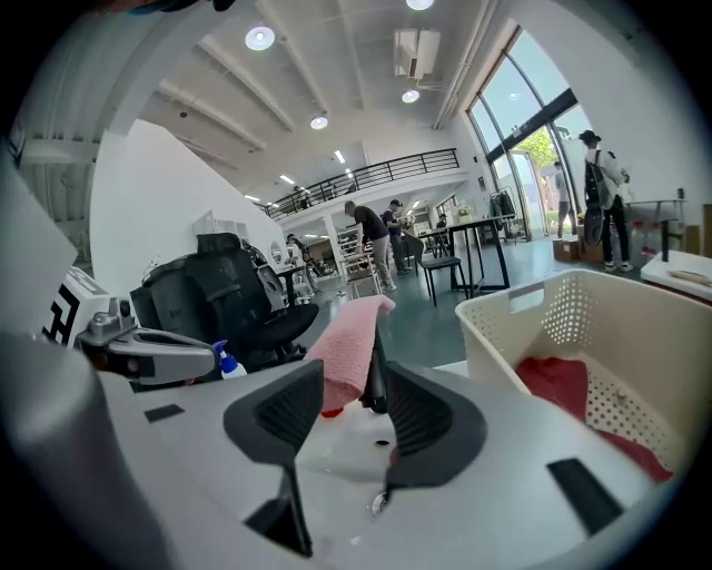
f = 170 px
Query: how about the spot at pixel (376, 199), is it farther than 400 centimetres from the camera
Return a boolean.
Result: True
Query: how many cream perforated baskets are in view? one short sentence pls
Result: There is one cream perforated basket.
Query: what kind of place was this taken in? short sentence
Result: It's a large, bright indoor workspace with high white ceilings and an upper level.
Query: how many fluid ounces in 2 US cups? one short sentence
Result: There are 16 US fluid ounces in 2 US cups.
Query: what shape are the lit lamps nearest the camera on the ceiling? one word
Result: Round
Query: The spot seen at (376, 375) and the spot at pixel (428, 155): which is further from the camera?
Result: spot at pixel (428, 155)
